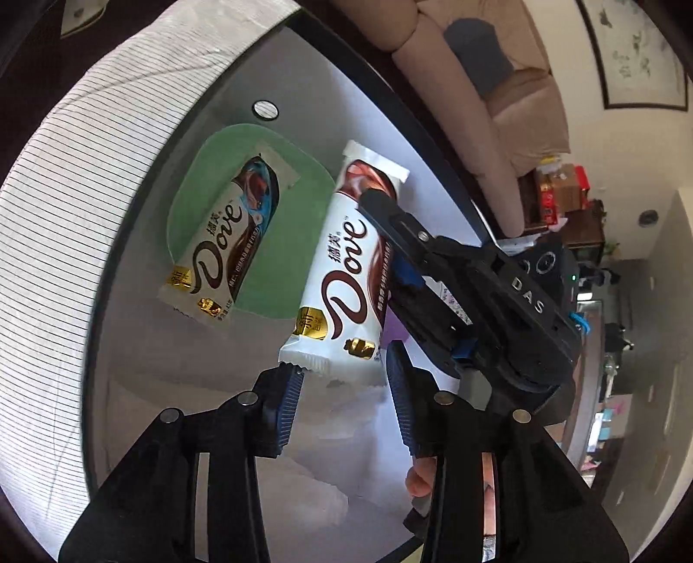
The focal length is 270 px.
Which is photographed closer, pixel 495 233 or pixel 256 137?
pixel 256 137

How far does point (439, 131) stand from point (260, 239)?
0.89 meters

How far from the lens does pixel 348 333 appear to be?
115 millimetres

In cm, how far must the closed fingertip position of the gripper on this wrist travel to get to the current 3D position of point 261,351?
8.4

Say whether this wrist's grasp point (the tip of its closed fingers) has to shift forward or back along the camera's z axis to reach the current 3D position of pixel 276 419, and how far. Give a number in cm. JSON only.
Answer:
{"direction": "back", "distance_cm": 5.8}

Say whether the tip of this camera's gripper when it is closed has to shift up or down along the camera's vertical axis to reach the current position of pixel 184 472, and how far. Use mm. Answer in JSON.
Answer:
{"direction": "down", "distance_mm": 17}

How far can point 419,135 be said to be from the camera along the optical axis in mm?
149

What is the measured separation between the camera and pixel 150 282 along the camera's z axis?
0.13 m

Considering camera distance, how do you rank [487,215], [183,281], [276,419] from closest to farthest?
[276,419], [183,281], [487,215]

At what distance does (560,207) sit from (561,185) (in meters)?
0.25

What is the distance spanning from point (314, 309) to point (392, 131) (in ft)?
0.40

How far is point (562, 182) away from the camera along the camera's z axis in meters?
1.47

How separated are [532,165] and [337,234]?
5.848 ft

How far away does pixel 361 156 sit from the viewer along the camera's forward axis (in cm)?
14.7

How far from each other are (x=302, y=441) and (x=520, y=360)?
0.19 m

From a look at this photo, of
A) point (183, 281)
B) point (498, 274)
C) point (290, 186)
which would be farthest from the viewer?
point (290, 186)

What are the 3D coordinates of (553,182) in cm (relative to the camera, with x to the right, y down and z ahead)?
(162.2, -75.1, 149.8)

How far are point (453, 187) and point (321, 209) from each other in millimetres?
109

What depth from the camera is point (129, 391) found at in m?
0.11

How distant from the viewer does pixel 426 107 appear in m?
0.72

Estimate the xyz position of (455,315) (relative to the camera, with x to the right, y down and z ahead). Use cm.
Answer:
(7.4, 2.4, 16.6)

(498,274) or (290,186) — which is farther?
(290,186)

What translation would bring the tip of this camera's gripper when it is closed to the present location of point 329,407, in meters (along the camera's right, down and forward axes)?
(-0.013, 0.084, 0.099)

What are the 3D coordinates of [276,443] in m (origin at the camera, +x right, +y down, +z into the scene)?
(-0.020, 0.048, 0.066)

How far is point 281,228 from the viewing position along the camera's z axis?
192 mm

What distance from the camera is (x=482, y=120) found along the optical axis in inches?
33.07
